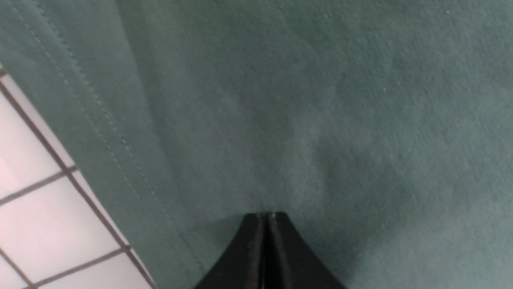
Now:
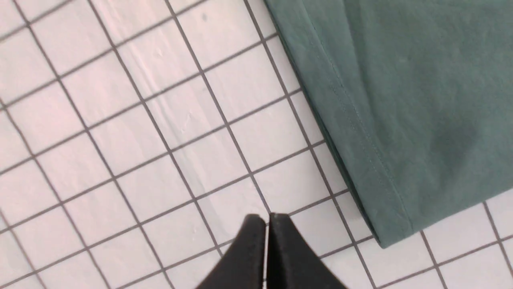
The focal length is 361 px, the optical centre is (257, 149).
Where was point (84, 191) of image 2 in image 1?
out of view
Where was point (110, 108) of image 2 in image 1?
out of view
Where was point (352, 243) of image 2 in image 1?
out of view
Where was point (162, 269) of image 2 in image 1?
out of view
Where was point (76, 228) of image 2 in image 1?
out of view
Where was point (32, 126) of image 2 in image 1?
out of view
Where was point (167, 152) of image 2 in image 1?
[58, 172]
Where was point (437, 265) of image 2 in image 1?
out of view
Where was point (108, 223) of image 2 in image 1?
out of view
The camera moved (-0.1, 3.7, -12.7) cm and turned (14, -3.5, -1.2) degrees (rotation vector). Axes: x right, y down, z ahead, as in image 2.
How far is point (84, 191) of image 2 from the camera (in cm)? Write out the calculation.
Match in image 1: out of view, so can't triangulate
Depth by eye ~ 27.0 cm
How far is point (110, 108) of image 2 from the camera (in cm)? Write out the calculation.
Match in image 1: out of view, so can't triangulate
Depth by eye ~ 25.5 cm
